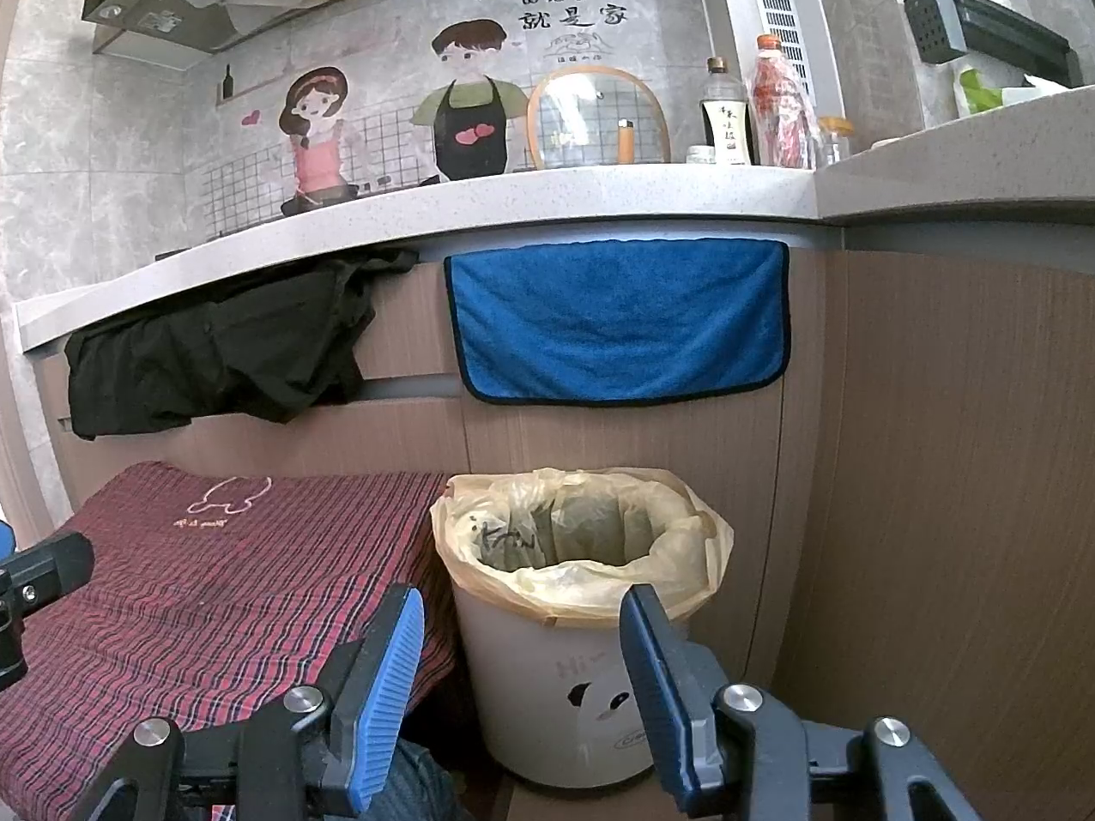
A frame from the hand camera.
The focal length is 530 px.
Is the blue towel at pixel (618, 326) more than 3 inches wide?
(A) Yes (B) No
A
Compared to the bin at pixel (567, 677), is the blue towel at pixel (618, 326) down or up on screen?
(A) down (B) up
B
